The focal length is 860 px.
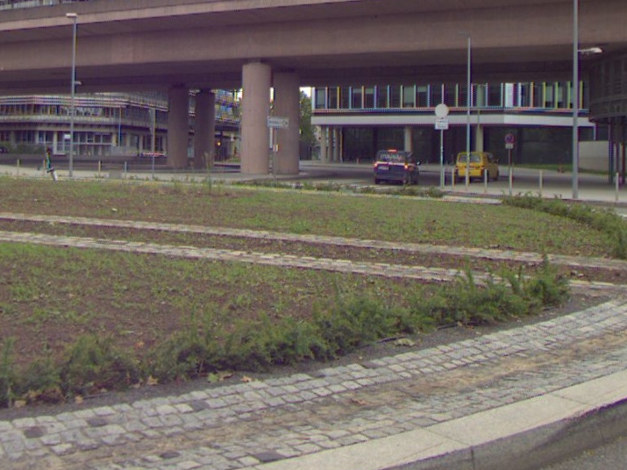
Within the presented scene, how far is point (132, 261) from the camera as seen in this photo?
7822mm

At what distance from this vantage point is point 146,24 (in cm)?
6237

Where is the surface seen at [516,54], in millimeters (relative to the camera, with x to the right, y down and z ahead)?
(14762, -13030, 67320)

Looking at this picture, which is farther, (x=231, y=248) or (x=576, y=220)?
(x=576, y=220)

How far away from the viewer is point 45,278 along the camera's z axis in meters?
6.82

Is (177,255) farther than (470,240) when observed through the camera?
No

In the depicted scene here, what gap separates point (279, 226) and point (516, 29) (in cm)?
4435

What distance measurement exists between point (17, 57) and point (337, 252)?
2557 inches

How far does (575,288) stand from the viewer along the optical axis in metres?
8.34

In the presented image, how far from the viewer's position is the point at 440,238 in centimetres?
1105

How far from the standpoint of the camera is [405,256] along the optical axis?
952 centimetres

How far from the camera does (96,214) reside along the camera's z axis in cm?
1101

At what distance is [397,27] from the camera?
5493 cm

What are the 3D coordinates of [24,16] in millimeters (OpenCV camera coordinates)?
(-21854, -15903, 62054)

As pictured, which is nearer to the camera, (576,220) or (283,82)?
(576,220)

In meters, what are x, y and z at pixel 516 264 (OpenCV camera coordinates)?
(1.98, 0.26, 9.33)

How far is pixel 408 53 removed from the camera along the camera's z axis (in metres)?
59.9

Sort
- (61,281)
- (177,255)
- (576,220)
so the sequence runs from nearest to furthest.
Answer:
(61,281), (177,255), (576,220)

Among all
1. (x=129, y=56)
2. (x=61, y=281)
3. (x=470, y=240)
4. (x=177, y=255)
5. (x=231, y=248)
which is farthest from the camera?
(x=129, y=56)

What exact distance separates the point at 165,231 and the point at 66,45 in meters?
60.1

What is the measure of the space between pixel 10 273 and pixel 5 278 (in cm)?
17

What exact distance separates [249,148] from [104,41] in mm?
14964

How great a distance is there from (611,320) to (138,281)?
12.1ft
